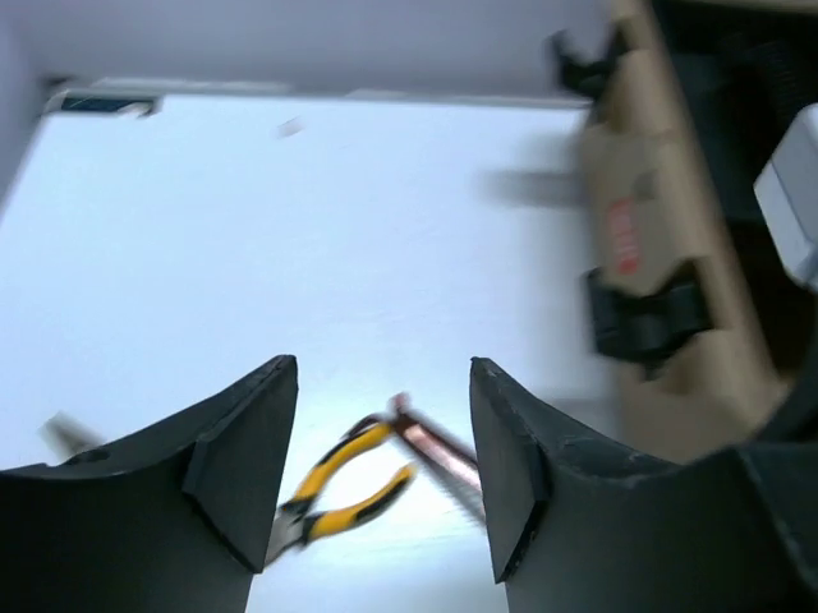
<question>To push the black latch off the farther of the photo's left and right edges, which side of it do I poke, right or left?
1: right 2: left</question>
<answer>1: right</answer>
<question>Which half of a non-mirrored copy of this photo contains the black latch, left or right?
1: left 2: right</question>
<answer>2: right</answer>
